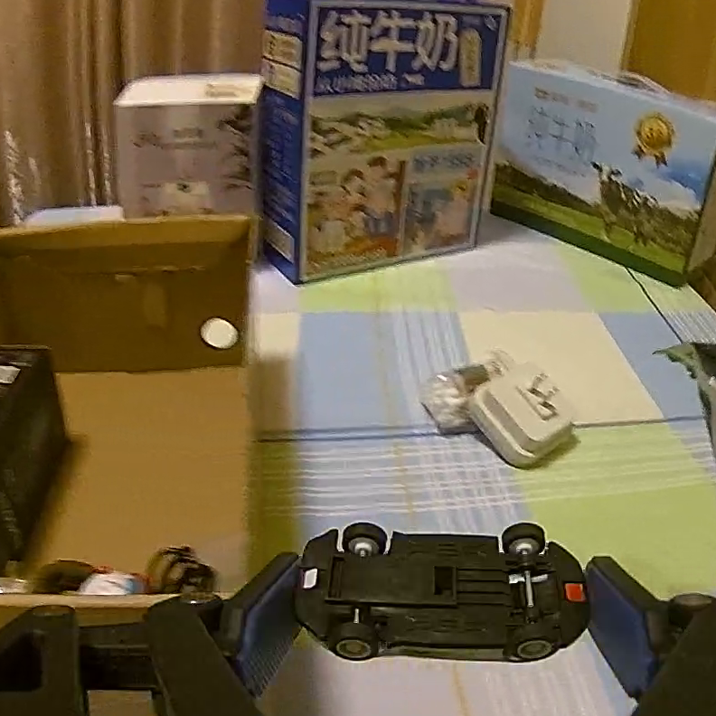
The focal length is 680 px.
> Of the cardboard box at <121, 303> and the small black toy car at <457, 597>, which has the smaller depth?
The small black toy car
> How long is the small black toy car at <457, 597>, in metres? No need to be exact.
About 0.06 m
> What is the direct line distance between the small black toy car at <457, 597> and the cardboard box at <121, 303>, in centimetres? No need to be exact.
About 43 cm
